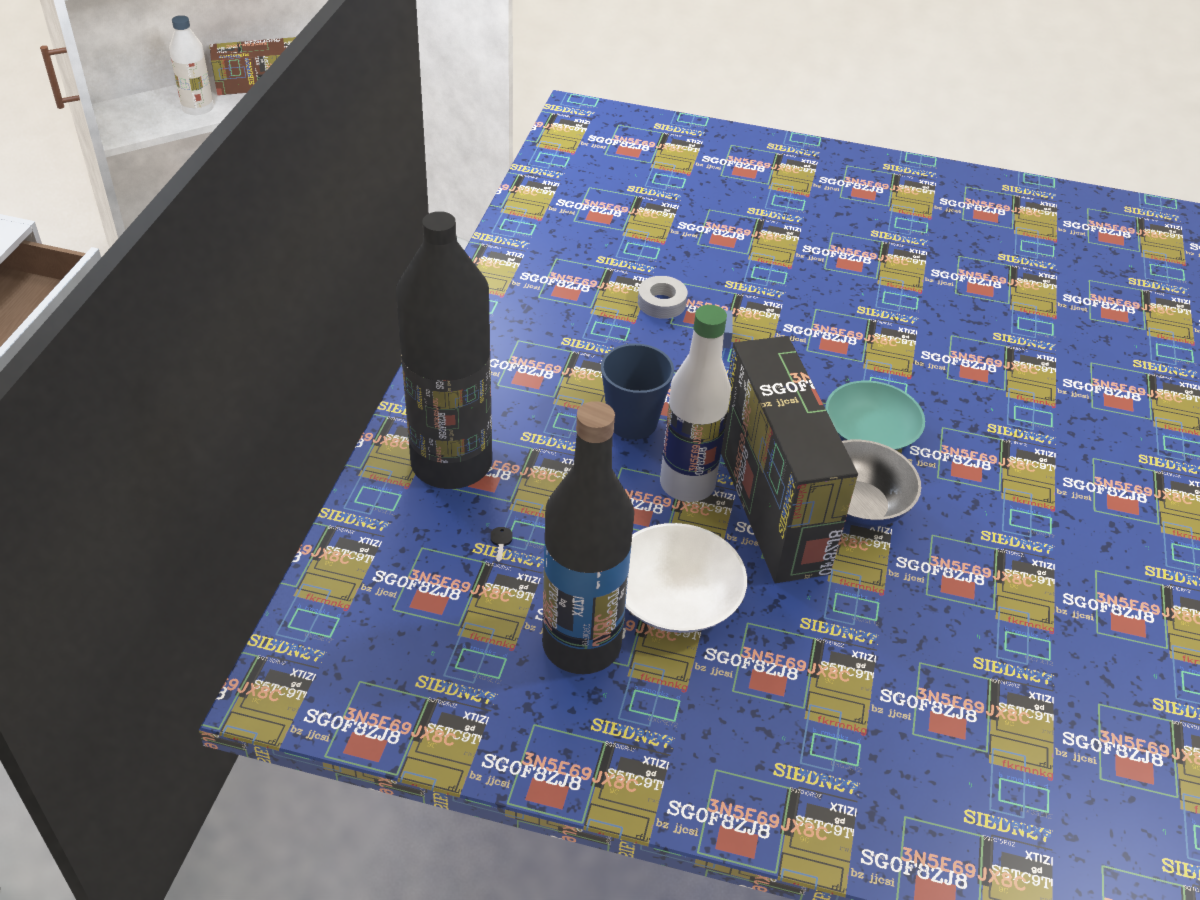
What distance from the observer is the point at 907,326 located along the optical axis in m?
1.581

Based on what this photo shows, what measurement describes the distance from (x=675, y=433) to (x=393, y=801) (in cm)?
80.3

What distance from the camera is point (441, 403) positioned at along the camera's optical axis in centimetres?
126.8

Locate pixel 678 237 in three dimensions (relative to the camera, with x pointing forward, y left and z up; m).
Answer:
(1.687, -0.103, 0.279)

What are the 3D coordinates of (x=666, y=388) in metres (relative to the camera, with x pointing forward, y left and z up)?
(1.374, -0.071, 0.066)

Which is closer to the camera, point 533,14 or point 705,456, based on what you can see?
point 705,456

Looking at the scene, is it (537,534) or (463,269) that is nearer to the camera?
(463,269)

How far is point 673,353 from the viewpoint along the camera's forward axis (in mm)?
1525

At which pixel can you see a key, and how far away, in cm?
(501, 540), 130.6 cm

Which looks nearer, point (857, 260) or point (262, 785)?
point (857, 260)

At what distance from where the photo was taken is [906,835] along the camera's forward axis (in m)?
1.101

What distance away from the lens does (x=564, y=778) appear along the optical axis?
1.125m

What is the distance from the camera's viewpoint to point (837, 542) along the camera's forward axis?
1.262 metres

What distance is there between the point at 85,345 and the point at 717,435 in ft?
2.034

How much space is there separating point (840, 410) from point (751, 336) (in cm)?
16.1

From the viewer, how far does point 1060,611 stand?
1280mm

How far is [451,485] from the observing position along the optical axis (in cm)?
135.3

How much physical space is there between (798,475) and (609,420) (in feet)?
0.832

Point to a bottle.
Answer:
[587, 552]
